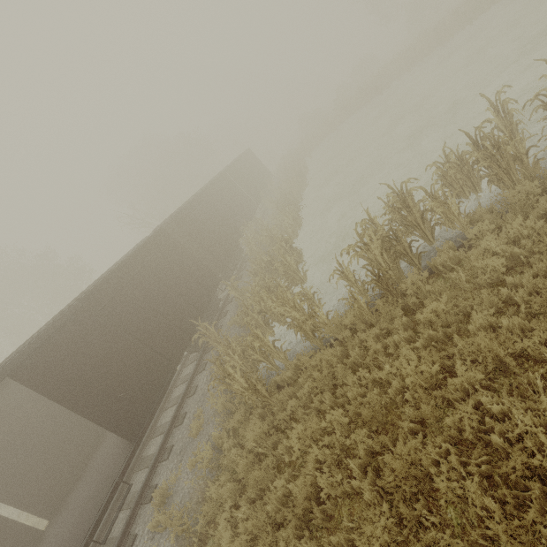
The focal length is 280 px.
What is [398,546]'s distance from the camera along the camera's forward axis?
3756 mm

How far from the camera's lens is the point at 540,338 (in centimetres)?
404

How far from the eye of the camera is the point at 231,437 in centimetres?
734

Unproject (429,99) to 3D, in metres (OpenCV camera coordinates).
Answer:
(9.50, -10.64, 17.36)

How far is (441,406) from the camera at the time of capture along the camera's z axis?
4567 mm

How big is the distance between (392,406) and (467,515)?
192 cm

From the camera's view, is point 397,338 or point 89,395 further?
point 89,395

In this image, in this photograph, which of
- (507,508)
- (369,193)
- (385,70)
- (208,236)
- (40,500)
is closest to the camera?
(507,508)

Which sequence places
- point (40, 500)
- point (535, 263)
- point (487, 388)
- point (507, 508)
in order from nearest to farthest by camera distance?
point (507, 508), point (487, 388), point (535, 263), point (40, 500)

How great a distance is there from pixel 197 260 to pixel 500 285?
1138 centimetres

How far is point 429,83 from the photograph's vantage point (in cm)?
1925

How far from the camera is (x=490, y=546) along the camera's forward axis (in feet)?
10.1

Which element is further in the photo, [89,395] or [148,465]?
[148,465]

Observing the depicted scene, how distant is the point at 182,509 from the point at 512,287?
8114 mm

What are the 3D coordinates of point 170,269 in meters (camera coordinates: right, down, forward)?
(-4.30, -0.15, 11.86)

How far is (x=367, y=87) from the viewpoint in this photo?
29517 mm

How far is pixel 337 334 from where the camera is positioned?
7.05 metres

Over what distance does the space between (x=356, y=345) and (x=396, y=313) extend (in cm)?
118

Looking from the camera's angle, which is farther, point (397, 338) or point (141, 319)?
point (141, 319)

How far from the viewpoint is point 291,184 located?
73.8 ft

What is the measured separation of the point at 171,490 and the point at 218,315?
7284 mm
